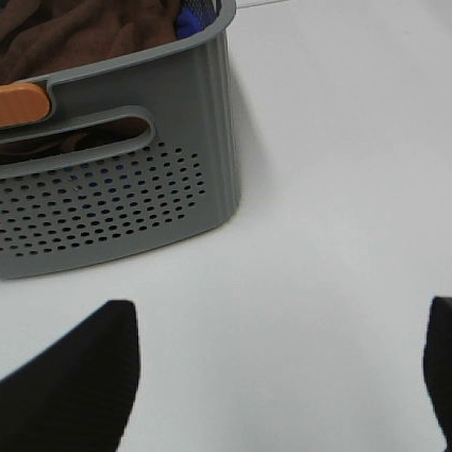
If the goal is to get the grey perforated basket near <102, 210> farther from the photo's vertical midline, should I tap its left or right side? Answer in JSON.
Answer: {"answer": "right"}
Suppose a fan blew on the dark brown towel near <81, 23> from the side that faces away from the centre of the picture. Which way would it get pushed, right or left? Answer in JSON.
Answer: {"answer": "right"}
